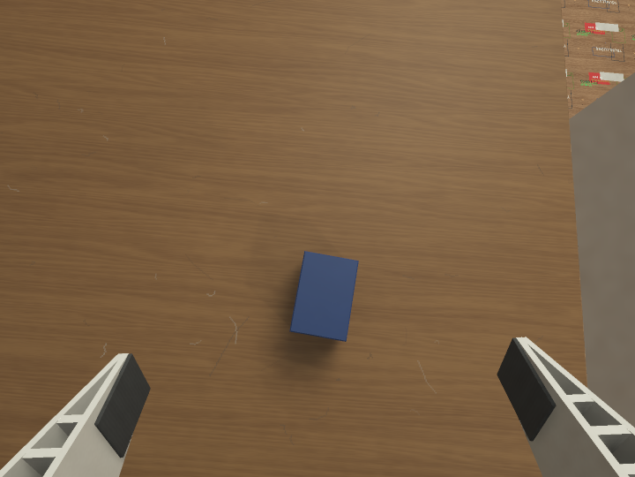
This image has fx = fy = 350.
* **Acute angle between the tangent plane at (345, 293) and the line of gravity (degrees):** 90°
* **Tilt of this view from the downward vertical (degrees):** 11°
